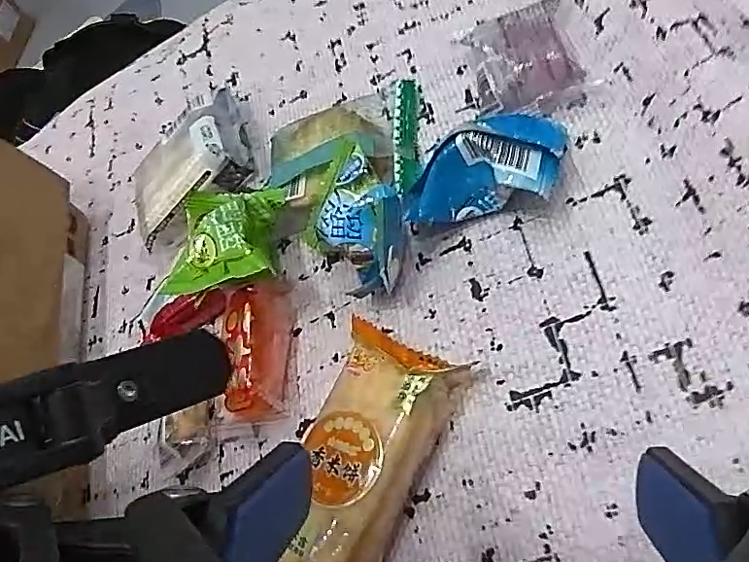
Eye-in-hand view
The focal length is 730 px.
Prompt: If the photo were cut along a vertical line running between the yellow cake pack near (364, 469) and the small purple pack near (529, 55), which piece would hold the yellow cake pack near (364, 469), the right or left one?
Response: left

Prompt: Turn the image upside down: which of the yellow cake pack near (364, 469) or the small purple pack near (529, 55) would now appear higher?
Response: the yellow cake pack

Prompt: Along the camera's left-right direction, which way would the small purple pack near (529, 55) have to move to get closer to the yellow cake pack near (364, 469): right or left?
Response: left

